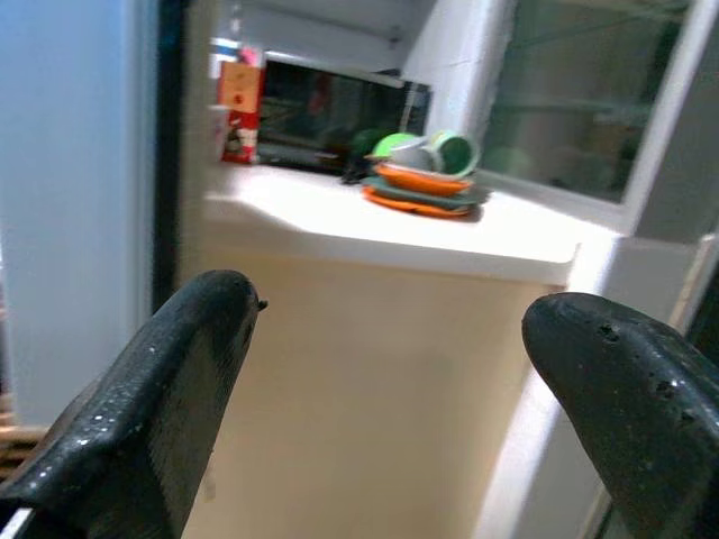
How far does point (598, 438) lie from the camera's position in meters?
0.078

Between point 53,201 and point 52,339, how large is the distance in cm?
7.6

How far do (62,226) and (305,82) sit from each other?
34.80 inches

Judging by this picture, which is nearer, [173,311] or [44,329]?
[173,311]

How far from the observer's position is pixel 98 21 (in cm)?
21.0

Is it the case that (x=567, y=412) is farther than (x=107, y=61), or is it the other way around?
(x=107, y=61)

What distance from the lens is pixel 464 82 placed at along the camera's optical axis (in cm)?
97.8

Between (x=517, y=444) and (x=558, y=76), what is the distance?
663 millimetres

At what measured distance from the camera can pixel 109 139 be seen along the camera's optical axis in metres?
0.223

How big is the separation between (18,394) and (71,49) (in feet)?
0.607

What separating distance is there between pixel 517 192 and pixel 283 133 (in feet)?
1.772

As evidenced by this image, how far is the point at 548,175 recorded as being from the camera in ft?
2.798

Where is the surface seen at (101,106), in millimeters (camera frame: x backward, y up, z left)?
(-219, 76, 124)

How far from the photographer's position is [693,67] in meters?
0.540

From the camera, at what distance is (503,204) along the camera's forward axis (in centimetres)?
84.6

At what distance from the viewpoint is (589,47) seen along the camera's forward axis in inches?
32.90

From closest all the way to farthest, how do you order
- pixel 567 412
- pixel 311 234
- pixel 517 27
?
1. pixel 567 412
2. pixel 311 234
3. pixel 517 27

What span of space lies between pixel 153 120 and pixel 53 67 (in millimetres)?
46

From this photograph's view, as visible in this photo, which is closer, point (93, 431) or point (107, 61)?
point (93, 431)

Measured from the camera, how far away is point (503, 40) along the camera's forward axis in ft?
3.068

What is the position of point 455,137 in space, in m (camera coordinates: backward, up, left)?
(-0.847, 0.234, -0.179)

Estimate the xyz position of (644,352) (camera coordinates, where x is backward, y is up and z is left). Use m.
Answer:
(-0.069, -0.013, -0.043)

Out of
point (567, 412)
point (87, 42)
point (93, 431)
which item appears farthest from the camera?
point (87, 42)
